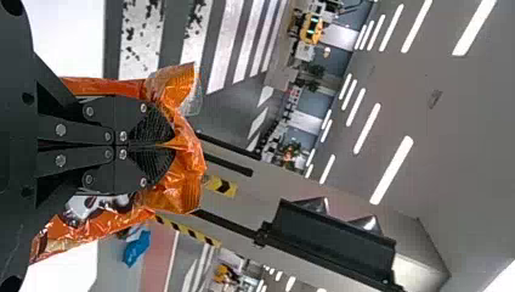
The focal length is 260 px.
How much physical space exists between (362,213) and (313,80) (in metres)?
11.19

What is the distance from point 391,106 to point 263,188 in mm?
3701

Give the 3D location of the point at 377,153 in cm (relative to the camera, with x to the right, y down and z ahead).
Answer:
(219.8, 16.8, 483.3)

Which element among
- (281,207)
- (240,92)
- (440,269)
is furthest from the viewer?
(240,92)

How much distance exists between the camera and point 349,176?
6003 millimetres

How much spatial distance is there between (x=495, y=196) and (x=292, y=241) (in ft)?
5.48

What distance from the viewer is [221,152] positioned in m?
3.02

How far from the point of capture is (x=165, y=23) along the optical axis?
184.7cm

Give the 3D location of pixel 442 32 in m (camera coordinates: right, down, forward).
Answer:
(2.810, -1.710, 3.961)

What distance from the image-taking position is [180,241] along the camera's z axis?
169.08 inches

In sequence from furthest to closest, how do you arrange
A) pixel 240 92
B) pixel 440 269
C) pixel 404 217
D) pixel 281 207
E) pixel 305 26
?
pixel 305 26 > pixel 240 92 > pixel 404 217 > pixel 440 269 > pixel 281 207

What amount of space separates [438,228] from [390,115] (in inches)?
113.32

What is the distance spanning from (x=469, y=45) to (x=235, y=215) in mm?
3332

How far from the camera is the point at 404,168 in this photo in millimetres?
3601

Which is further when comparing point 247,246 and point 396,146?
point 396,146

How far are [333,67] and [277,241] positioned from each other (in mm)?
12395

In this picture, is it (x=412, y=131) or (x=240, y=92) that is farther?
(x=240, y=92)

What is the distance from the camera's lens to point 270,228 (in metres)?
1.58

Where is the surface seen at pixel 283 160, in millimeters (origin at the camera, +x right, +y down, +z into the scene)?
(1050, 615, 10697)

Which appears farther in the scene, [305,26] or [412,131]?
[305,26]

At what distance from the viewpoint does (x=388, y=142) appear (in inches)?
177.00

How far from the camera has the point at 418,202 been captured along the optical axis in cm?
294.3

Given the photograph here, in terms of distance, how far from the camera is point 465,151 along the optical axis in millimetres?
2485
